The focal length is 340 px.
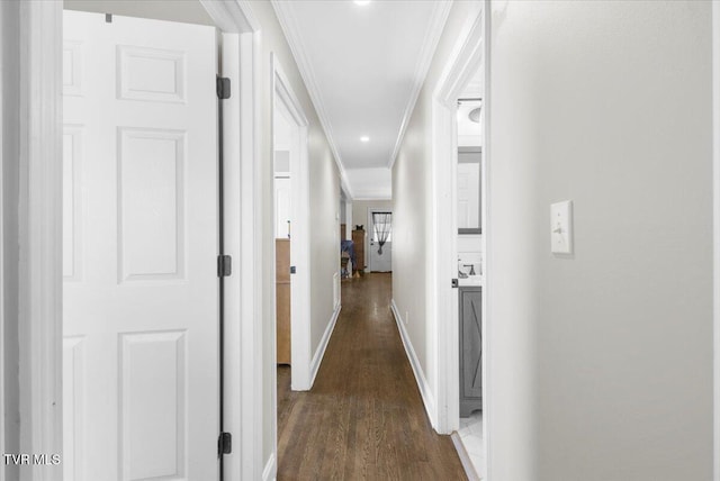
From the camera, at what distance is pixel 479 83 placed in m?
2.57

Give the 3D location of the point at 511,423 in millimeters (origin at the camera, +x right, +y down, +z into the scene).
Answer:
(444, 537, 1011)

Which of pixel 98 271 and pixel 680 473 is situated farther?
pixel 98 271

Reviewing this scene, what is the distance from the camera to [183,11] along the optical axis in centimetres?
148

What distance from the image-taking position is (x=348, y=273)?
32.9 ft

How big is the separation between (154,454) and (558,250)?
5.17 ft

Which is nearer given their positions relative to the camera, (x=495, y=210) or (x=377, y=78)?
(x=495, y=210)

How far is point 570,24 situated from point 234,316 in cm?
140

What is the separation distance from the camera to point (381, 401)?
246 cm

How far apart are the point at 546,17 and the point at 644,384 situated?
794mm

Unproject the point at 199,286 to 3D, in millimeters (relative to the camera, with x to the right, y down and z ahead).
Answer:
(-627, 178, 1348)

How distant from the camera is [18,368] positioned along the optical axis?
45 centimetres

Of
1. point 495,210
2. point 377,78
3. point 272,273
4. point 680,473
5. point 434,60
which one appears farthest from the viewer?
point 377,78

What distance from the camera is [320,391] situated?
2.63 m

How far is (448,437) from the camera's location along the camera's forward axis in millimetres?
2025

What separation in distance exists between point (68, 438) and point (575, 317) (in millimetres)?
1723

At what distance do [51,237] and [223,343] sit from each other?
40.2 inches

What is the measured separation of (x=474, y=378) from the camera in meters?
2.21

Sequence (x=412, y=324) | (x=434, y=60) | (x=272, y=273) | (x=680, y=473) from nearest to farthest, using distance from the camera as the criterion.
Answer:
(x=680, y=473) < (x=272, y=273) < (x=434, y=60) < (x=412, y=324)

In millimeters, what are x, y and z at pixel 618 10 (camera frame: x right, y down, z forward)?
(435, -387, 580)

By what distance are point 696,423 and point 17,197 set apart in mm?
931

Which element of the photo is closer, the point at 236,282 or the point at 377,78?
the point at 236,282

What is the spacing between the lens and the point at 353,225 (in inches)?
439
